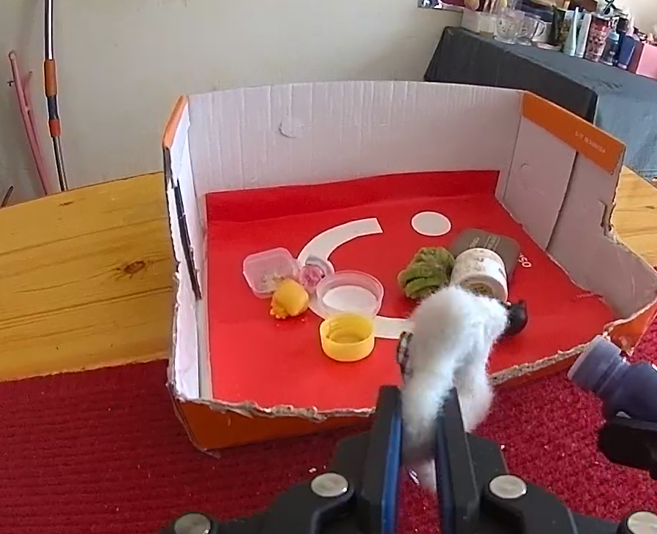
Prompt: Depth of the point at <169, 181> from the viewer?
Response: Around 21.5 centimeters.

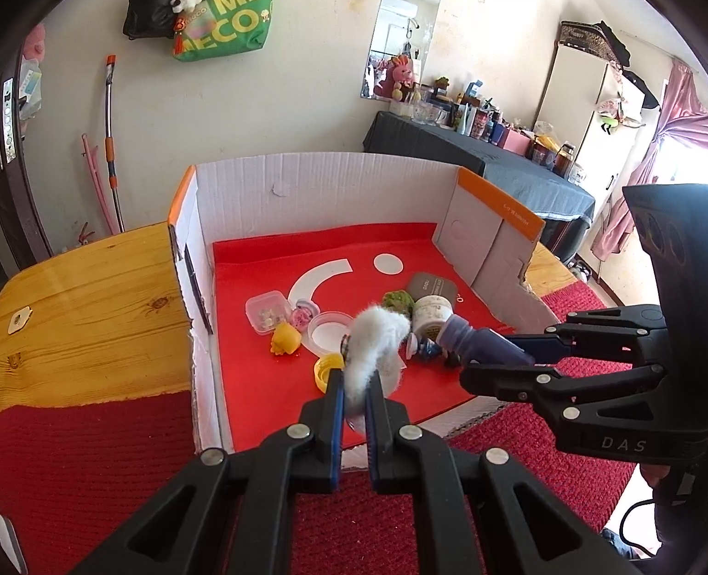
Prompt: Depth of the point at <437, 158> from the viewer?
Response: Around 87.2 centimeters.

